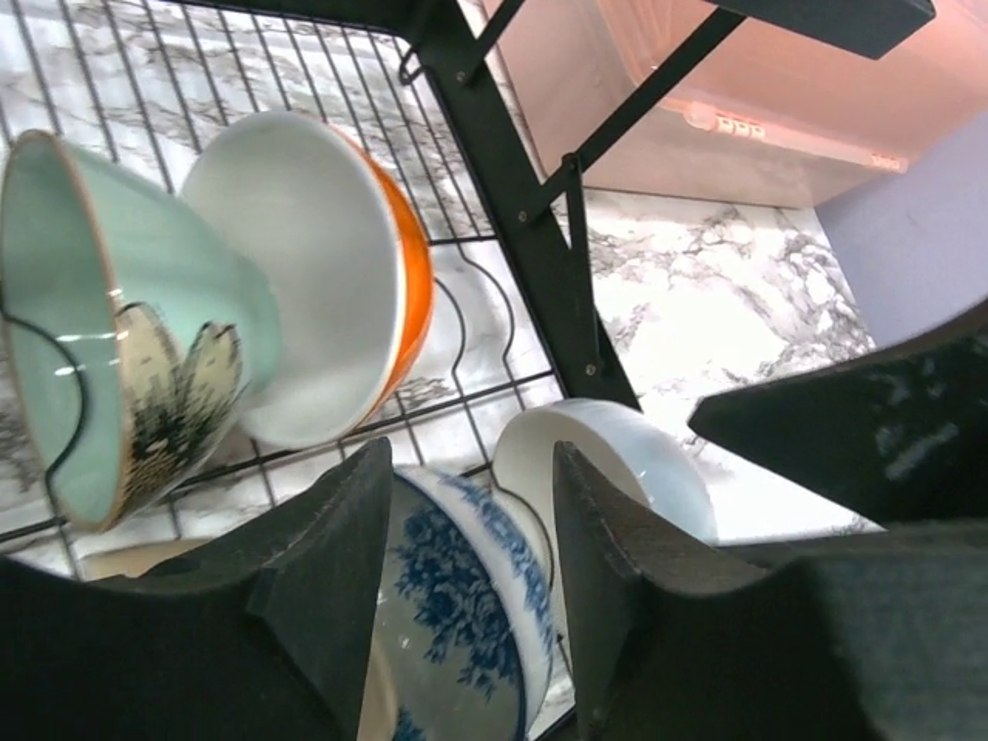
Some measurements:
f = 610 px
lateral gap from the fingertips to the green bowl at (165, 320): left: 3.1 in
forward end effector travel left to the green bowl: 1.1 in
